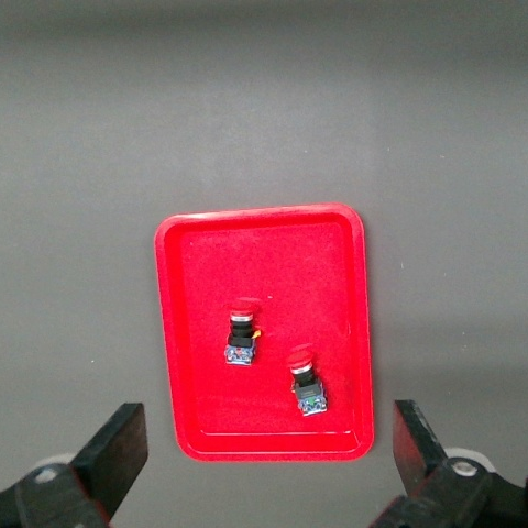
How much lateral travel brings the tool tip in line with the red tray at (296, 259) in m?
Answer: right 0.007 m
Give the along-axis distance from the fingertip plane to the red tray at (296, 259). Measure in m.
Answer: 0.395 m
